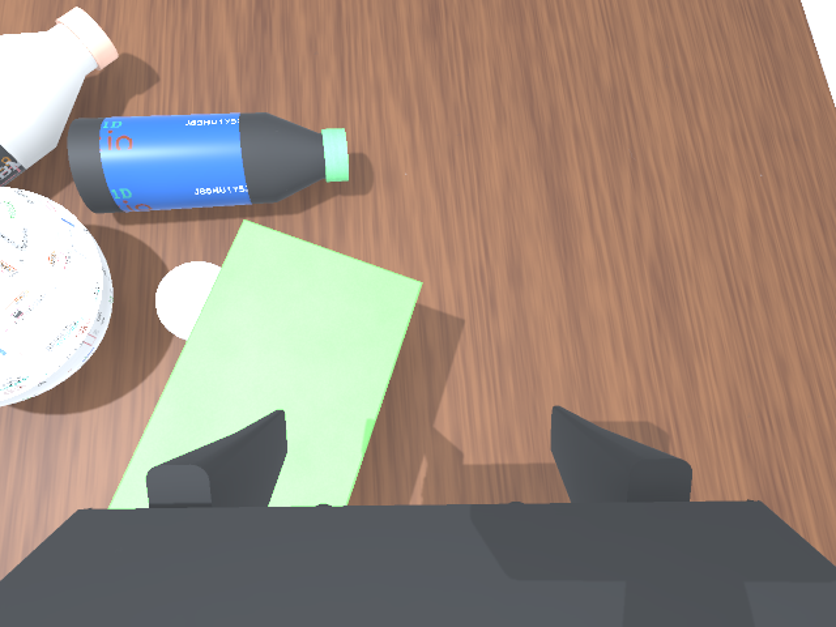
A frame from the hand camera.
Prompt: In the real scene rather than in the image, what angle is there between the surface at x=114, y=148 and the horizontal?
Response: 12 deg

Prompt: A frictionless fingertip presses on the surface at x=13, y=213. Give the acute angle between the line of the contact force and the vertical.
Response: 72 deg

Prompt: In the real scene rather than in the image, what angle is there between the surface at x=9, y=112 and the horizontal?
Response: 56 deg

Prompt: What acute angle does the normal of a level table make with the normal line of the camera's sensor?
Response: 18 deg

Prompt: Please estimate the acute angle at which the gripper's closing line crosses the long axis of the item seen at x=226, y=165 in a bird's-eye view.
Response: 7 deg

